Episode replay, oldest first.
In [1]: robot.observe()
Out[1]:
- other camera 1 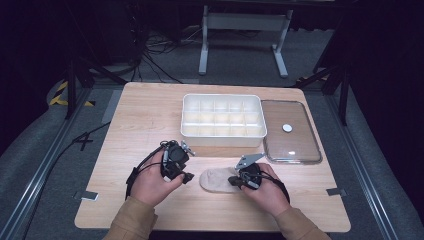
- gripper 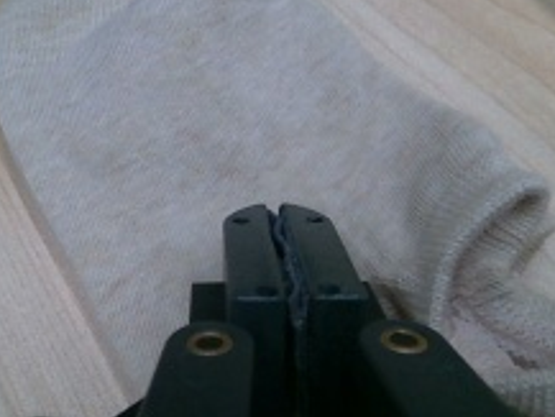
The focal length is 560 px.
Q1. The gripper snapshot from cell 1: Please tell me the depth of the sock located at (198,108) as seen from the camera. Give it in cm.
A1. Roughly 12.1 centimetres.

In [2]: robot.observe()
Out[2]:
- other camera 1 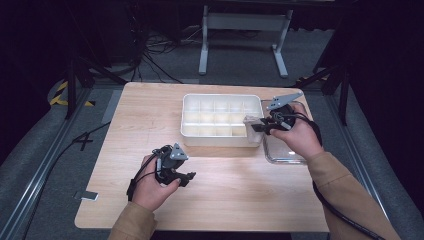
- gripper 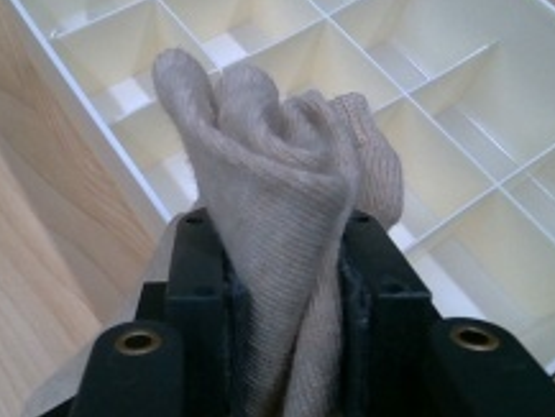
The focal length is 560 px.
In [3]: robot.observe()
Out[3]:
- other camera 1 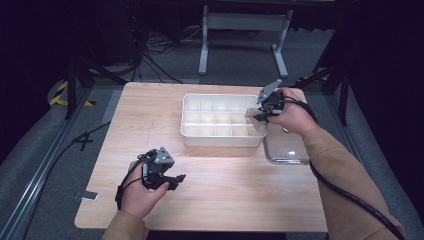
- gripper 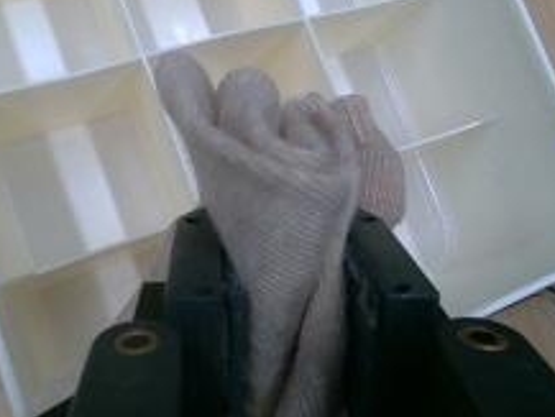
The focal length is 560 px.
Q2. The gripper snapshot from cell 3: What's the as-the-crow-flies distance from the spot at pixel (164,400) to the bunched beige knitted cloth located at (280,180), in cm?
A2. Roughly 3.6 centimetres.

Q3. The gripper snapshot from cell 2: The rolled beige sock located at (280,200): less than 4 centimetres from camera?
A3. No.

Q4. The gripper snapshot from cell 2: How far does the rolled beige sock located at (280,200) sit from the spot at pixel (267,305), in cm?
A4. Roughly 1.6 centimetres.

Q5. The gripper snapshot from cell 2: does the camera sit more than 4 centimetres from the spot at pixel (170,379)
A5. Yes.

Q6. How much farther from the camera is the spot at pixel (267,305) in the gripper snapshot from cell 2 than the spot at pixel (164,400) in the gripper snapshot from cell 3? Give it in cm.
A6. 2.5 centimetres.

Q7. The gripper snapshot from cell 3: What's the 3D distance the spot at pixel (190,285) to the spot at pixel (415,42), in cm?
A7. Roughly 20.8 centimetres.

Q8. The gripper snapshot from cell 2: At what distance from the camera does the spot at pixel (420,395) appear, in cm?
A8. Roughly 7.6 centimetres.

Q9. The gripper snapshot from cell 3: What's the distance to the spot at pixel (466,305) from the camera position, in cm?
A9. Roughly 19.6 centimetres.

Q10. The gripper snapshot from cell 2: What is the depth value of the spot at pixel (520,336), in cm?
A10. Roughly 25.6 centimetres.

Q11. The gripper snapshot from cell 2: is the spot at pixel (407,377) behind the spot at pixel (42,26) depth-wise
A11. No.

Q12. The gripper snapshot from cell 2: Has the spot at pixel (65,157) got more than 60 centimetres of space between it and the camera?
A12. No.

